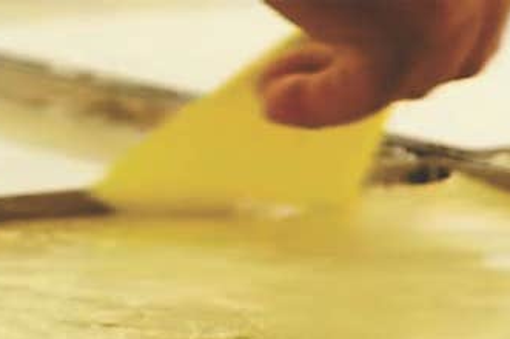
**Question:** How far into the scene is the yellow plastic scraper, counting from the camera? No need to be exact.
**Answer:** 1.18 m

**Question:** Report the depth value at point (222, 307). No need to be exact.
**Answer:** 1.06 m

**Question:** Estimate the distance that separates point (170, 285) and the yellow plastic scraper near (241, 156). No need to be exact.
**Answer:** 0.11 m

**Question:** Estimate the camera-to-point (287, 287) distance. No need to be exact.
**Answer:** 1.08 m

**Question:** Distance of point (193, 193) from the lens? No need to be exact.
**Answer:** 1.18 m

